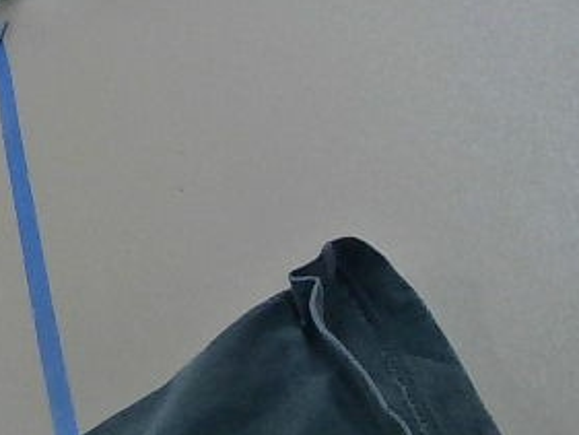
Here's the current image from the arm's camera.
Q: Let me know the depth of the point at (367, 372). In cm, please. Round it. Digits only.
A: 32
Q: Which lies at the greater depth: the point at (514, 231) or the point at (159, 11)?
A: point at (159, 11)
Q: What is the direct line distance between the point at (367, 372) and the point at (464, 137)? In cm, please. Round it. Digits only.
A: 10
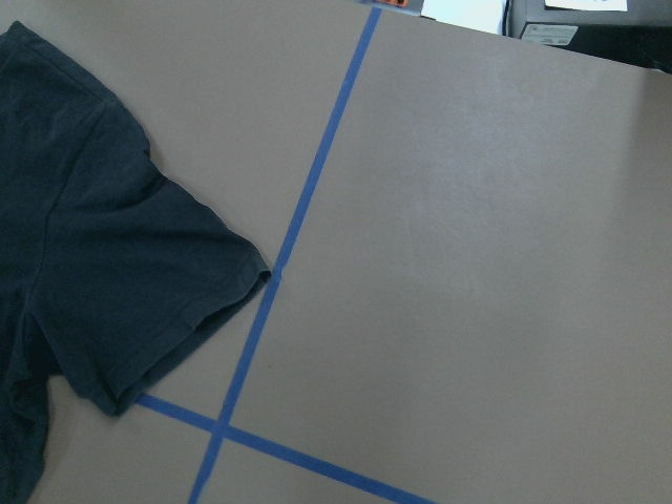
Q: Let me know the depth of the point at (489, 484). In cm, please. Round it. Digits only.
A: 36
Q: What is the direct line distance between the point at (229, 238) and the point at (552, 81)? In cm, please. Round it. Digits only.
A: 32
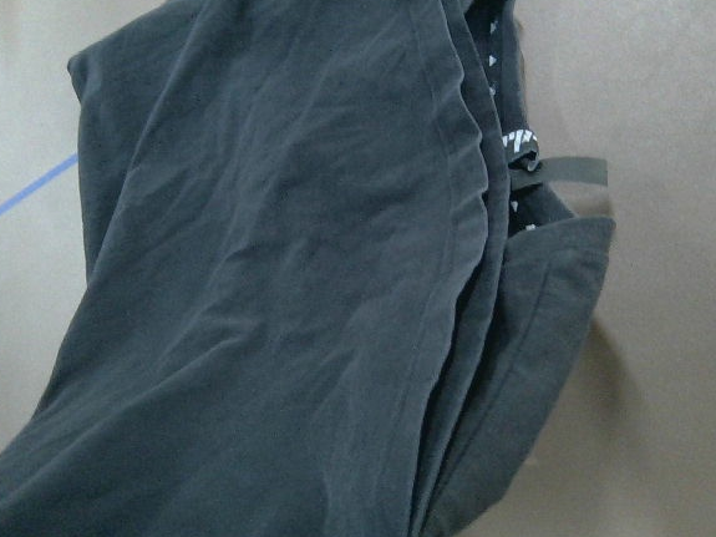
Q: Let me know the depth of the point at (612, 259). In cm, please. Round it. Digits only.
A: 26
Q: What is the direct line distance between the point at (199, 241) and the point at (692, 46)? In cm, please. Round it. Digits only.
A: 29
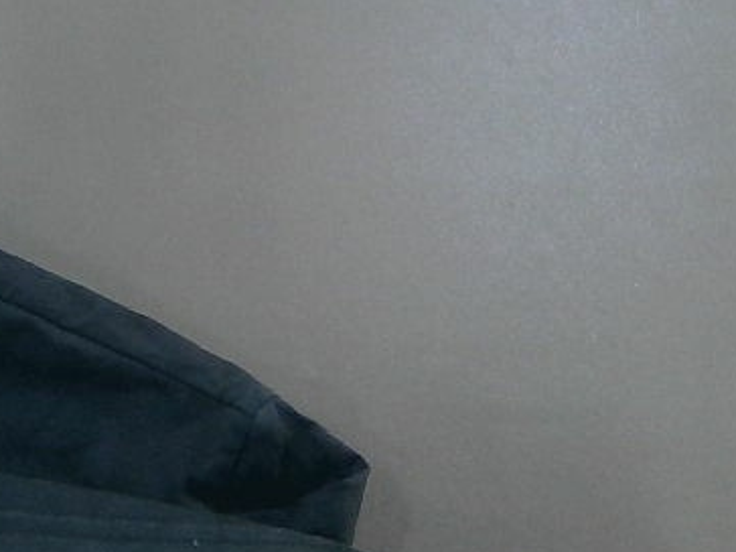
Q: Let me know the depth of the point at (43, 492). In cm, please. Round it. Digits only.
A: 29
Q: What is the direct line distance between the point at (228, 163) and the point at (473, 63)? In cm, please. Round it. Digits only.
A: 9
